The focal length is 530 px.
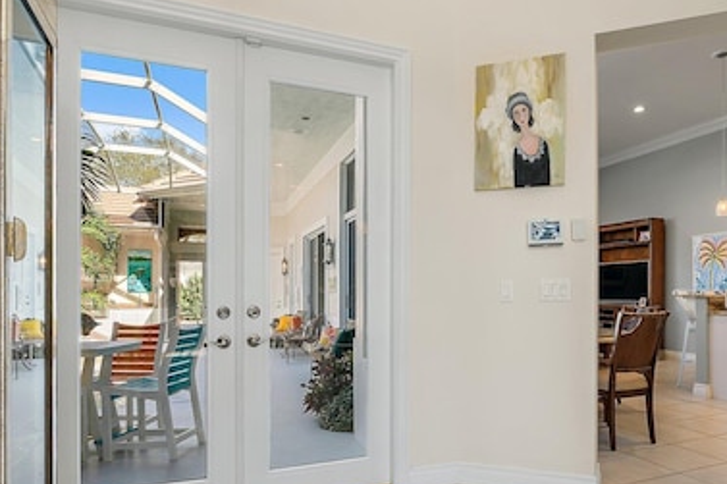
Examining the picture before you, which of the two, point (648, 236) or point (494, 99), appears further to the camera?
point (648, 236)

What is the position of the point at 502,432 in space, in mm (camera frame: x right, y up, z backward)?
(811, -1108, -2873)

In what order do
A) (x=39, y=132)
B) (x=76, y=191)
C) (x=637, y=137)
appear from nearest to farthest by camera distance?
(x=39, y=132) → (x=76, y=191) → (x=637, y=137)

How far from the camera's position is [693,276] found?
24.7 feet

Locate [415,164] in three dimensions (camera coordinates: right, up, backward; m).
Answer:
(0.32, 0.43, -3.03)

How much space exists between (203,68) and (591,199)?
211 centimetres

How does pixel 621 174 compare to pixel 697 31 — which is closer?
pixel 697 31

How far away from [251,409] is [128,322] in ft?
2.39

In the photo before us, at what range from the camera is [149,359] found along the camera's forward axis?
2753mm

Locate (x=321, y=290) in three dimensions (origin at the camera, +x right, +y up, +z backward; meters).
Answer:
(-0.22, -0.28, -3.04)

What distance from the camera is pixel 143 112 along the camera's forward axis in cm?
278

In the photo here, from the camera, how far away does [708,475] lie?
2919 mm

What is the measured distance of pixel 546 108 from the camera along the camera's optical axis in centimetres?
289

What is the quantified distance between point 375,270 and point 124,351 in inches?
52.0

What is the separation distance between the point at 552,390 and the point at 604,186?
25.7ft

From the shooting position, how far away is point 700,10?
2.60 meters

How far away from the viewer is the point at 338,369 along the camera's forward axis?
9.98 ft

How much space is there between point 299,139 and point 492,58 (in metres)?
1.21

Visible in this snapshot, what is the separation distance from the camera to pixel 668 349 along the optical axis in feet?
26.3

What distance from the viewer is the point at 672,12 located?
8.73ft

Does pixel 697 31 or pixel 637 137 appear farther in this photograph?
pixel 637 137

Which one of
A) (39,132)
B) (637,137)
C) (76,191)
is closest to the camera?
(39,132)

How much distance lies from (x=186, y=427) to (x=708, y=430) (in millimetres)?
3972
